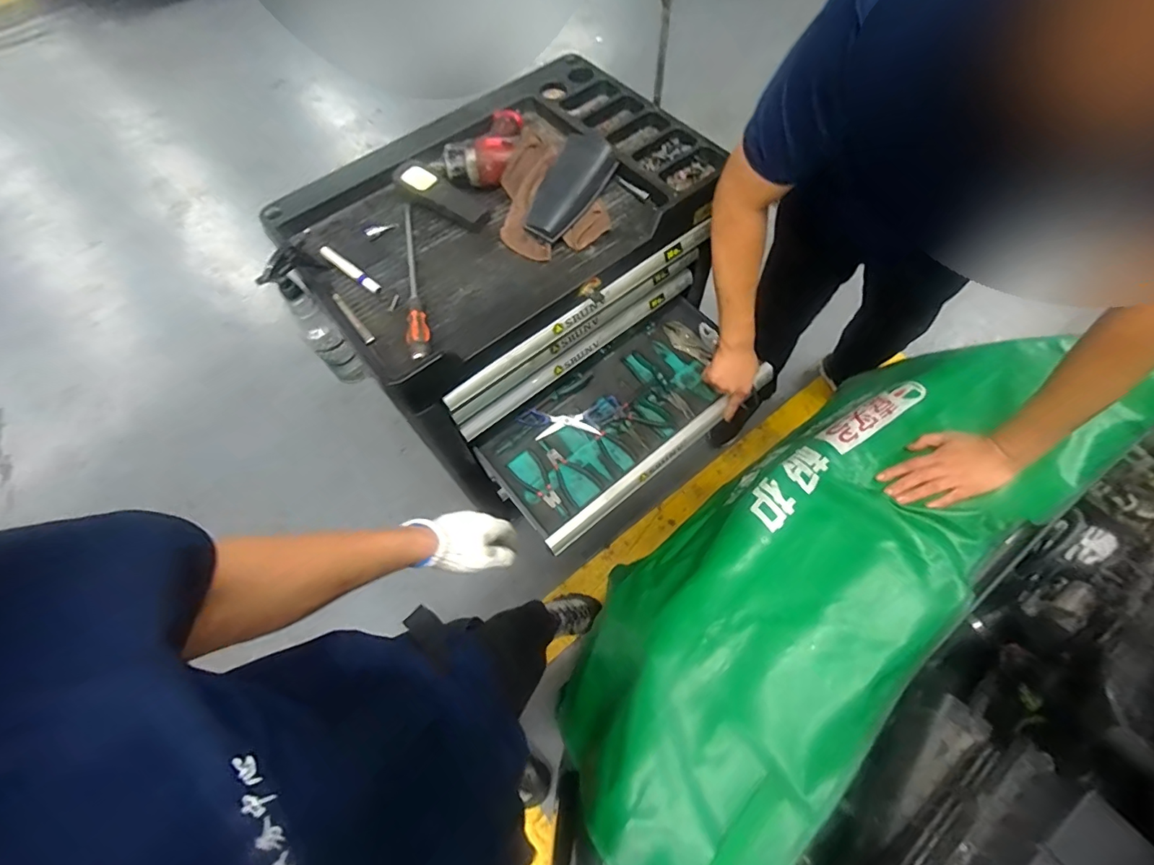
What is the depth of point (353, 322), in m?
0.76
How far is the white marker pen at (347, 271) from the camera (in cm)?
79.4
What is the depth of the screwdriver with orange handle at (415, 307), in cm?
78.1
